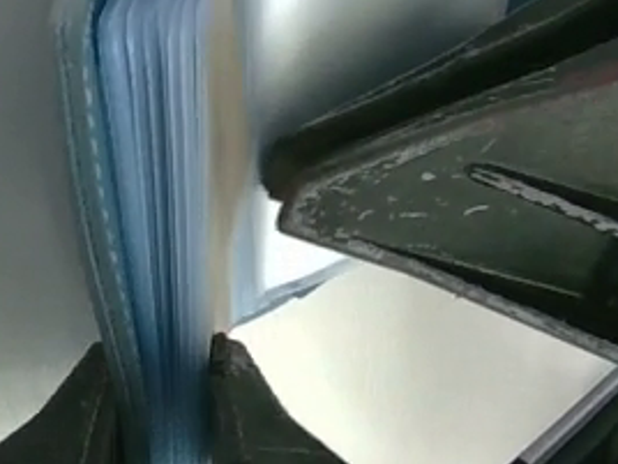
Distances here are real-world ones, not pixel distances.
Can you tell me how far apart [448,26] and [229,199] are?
0.062 m

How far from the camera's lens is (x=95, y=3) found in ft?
0.350

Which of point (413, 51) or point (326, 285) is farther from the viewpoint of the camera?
point (326, 285)

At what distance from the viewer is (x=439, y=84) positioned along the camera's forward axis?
0.175 m

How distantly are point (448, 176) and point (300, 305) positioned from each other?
0.067 meters

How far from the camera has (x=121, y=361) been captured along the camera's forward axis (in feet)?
0.394

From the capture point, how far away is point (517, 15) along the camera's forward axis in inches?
7.11

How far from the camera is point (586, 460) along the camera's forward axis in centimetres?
42.5

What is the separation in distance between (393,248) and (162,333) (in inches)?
2.73

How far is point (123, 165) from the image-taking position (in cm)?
10.7

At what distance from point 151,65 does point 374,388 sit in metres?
0.182

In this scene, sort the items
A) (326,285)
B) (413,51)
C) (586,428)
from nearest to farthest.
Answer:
(413,51), (326,285), (586,428)

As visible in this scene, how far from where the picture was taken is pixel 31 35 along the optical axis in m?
0.139

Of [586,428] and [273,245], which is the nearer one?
[273,245]

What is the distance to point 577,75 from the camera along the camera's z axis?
0.537 feet

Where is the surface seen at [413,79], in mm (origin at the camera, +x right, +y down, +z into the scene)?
(19, -29, 177)

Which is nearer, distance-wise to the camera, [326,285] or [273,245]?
[273,245]

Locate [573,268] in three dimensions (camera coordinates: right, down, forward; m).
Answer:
(0.050, 0.007, 0.185)

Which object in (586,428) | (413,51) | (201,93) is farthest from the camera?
(586,428)

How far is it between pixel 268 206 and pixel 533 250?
2.03 inches

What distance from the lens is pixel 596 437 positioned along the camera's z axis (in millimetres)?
424

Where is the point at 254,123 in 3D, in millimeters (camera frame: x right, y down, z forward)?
(-11, -21, 174)
